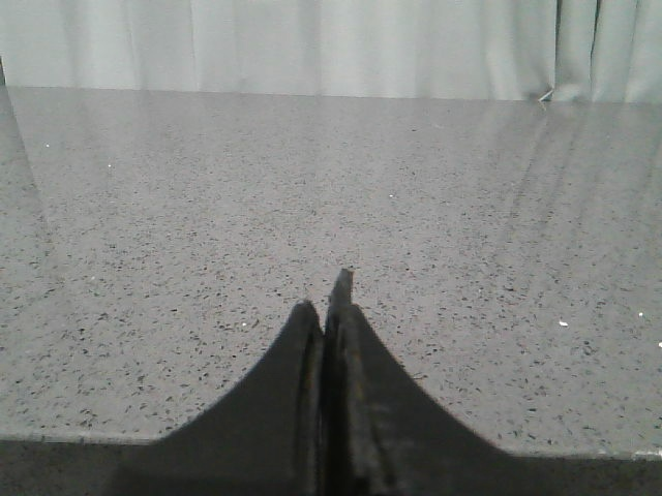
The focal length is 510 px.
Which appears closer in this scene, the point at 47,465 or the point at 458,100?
the point at 47,465

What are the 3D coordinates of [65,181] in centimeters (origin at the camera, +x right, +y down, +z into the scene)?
(-22.1, -3.6, 42.4)

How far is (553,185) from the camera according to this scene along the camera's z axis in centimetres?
43.9

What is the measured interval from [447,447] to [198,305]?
21.9cm

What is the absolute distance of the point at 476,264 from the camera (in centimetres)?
31.2

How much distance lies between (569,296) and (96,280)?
0.863 feet

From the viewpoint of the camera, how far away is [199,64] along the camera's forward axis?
29.57 inches

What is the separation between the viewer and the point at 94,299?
271mm

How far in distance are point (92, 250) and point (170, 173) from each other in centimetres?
14.5

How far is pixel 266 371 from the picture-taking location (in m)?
0.085

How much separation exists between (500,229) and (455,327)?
12.5cm

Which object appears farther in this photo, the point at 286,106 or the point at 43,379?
the point at 286,106

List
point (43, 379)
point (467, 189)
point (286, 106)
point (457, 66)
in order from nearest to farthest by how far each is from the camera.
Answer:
point (43, 379)
point (467, 189)
point (286, 106)
point (457, 66)

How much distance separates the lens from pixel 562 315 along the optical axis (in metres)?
0.265

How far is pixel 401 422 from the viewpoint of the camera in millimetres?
72

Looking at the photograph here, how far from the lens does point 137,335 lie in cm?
24.4

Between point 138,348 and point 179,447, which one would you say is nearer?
point 179,447

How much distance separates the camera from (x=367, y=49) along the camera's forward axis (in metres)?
0.744

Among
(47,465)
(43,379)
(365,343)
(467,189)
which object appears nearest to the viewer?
(365,343)

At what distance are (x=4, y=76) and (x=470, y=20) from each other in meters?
0.695

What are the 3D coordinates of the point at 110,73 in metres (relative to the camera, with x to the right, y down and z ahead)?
(-0.332, -0.227, 0.766)

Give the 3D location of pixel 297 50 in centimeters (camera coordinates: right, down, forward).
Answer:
(-5.0, -25.5, 74.0)

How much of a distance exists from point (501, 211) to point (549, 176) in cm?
10.6
